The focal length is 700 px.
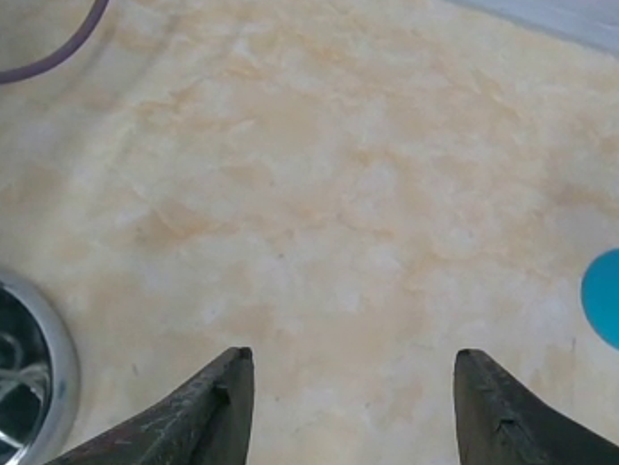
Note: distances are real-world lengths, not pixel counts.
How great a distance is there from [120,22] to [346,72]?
0.163 metres

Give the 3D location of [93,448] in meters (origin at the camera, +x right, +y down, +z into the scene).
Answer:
(-0.029, 0.029, 0.095)

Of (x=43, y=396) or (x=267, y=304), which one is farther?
(x=267, y=304)

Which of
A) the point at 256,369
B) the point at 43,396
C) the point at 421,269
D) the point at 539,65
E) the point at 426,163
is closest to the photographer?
the point at 43,396

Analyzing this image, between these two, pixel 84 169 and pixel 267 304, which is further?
pixel 84 169

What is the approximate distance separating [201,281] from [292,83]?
0.159m

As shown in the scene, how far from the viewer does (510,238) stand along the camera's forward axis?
454mm

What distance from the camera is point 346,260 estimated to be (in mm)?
444

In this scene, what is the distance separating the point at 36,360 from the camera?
0.393 metres

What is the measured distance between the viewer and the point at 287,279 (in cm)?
43.8

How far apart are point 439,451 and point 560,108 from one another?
0.264m

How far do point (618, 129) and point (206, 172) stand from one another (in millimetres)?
293

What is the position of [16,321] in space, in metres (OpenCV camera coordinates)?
(-0.163, 0.050, 0.404)

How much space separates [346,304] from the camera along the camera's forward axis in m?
0.432

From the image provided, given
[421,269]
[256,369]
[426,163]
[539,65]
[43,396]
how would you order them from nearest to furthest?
[43,396] → [256,369] → [421,269] → [426,163] → [539,65]

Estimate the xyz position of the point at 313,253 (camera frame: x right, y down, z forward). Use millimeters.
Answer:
(4, 13, 446)

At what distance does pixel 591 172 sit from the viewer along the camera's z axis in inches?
18.80

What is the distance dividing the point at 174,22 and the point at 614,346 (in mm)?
375

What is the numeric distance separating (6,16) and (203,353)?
11.17 inches

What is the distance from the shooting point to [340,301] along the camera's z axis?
1.419ft

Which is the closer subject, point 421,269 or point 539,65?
point 421,269

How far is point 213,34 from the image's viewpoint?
1.690ft

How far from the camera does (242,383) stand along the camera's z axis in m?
0.141
